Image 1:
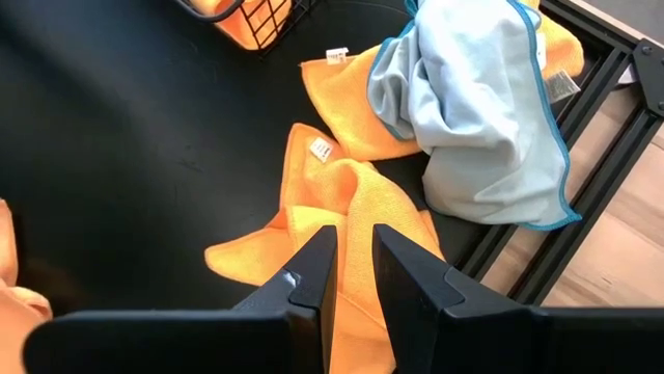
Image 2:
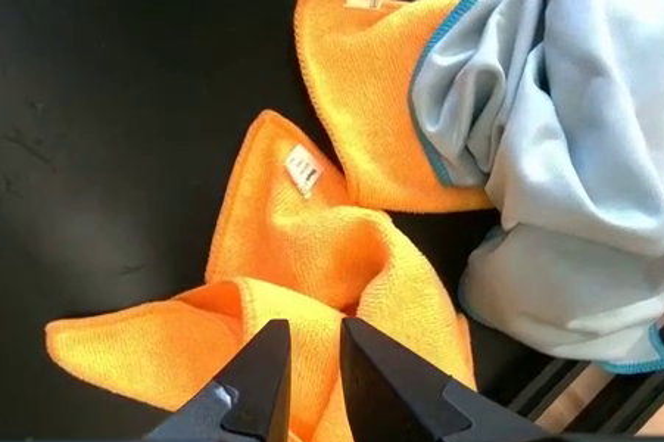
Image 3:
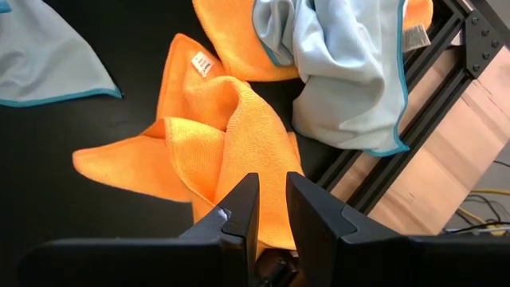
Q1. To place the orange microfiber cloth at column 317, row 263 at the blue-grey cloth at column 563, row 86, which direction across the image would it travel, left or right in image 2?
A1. Right

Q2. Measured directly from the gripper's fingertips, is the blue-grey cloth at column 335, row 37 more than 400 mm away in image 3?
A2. Nope

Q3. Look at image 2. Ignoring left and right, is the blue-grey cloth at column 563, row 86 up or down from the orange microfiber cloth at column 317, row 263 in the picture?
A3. Up

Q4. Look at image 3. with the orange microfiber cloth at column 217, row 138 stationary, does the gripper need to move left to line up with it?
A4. Yep

